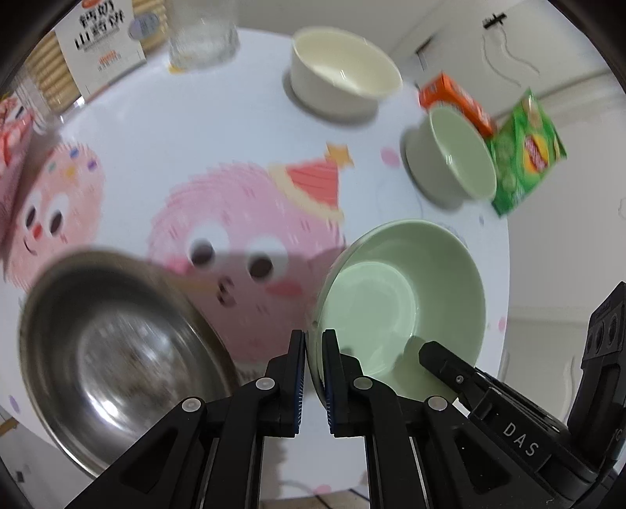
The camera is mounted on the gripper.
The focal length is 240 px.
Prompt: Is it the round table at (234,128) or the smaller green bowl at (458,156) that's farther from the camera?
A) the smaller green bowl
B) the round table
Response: A

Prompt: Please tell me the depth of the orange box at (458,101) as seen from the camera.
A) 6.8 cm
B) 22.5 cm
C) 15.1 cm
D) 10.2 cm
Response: B

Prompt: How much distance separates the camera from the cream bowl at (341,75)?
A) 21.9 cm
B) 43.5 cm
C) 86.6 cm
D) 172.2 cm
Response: A

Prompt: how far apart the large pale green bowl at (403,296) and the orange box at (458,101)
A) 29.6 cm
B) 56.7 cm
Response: A

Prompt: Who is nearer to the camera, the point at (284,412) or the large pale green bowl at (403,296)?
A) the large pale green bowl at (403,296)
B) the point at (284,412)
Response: B

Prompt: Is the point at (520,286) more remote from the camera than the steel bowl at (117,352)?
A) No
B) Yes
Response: B

